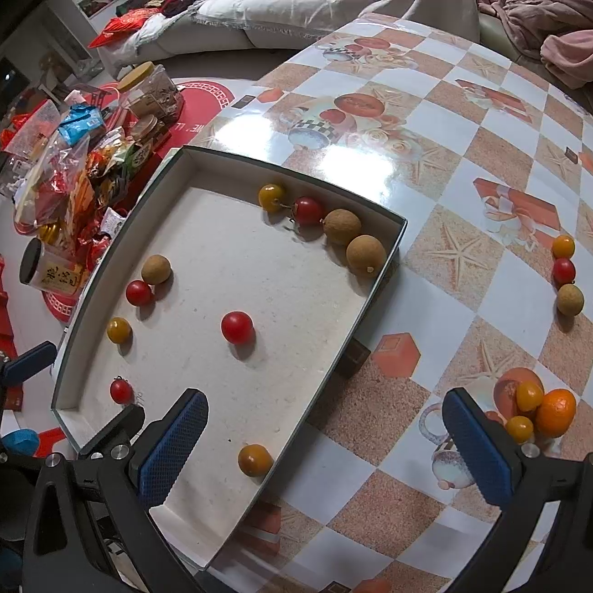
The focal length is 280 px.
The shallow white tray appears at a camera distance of 0.20 m.
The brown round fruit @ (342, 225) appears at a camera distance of 0.17 m.
